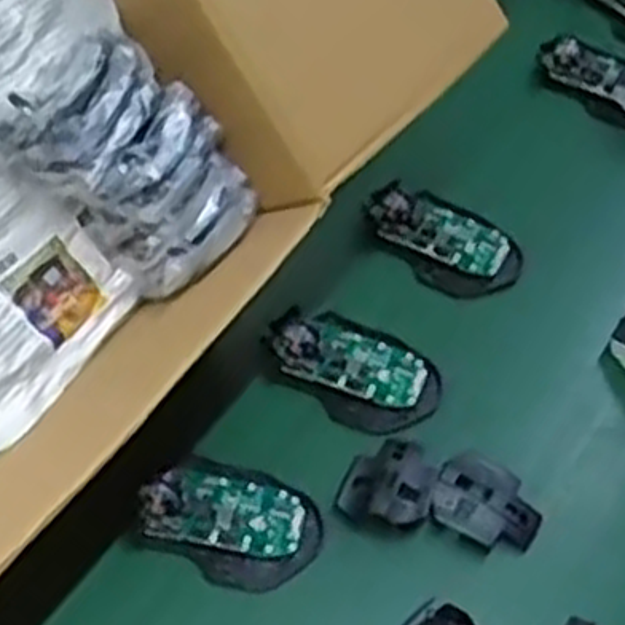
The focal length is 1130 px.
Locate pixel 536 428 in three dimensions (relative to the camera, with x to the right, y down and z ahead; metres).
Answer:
(0.144, 0.074, 0.721)

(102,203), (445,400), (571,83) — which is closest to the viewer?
(102,203)

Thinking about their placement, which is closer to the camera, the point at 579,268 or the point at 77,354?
the point at 77,354

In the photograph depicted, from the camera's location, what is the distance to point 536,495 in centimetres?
69.5

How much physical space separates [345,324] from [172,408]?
0.133 meters

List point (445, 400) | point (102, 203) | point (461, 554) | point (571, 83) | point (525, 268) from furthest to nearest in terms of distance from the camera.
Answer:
point (571, 83)
point (525, 268)
point (445, 400)
point (461, 554)
point (102, 203)

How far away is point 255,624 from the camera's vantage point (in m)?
0.614

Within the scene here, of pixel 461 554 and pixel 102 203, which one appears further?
pixel 461 554

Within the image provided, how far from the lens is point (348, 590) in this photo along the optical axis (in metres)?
0.632

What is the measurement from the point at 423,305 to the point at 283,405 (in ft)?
0.416

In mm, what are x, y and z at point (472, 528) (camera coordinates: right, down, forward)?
(93, 126, 647)

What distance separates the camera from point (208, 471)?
669 millimetres

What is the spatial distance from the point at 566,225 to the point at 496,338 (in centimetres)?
11.7

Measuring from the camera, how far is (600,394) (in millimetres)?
743

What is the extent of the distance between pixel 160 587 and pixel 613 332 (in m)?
0.345

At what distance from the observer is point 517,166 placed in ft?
2.759

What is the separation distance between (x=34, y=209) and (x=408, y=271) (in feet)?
0.907

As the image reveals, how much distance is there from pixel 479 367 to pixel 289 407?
13.0cm

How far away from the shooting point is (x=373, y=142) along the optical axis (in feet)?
2.584

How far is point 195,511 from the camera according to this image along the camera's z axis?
0.645 meters

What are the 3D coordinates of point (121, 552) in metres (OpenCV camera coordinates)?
(-0.109, 0.137, 0.635)

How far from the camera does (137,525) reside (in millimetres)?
641

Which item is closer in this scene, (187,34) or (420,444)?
(187,34)
